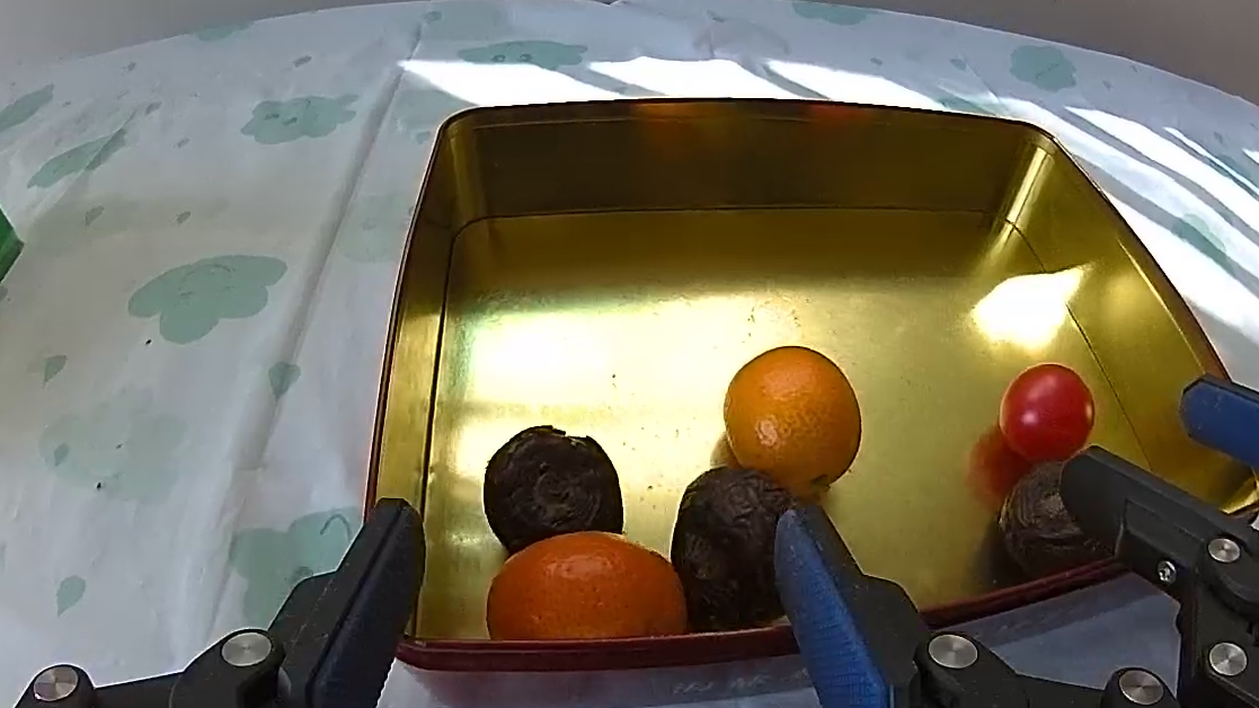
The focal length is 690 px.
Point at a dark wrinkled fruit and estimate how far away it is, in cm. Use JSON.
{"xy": [551, 485], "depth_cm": 16.0}
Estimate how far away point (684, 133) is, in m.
0.236
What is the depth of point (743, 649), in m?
0.112
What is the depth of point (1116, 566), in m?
0.114
